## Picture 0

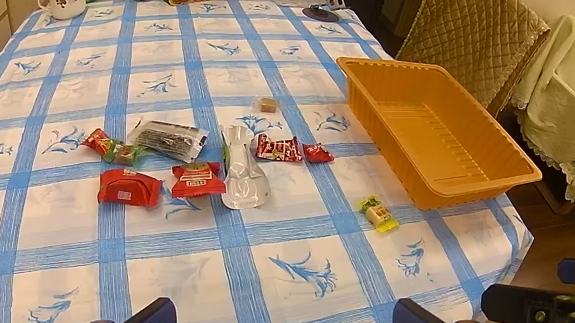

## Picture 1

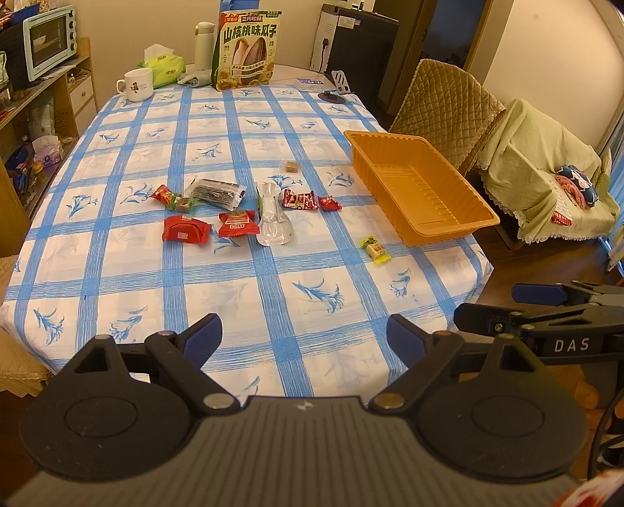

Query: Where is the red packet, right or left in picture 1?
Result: left
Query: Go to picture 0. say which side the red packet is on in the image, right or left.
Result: left
